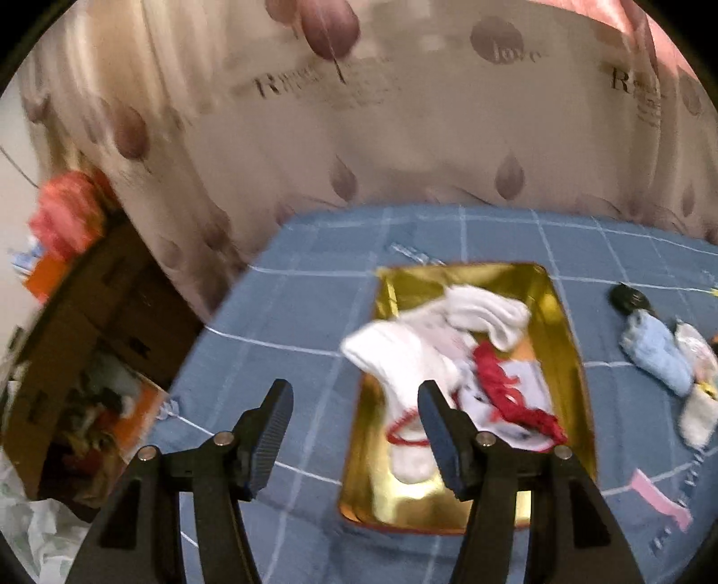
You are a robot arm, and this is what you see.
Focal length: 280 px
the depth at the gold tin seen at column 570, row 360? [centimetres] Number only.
16.9
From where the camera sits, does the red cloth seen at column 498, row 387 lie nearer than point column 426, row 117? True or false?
True
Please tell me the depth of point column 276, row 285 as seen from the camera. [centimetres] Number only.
38.7
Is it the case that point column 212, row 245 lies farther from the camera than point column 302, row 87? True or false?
True
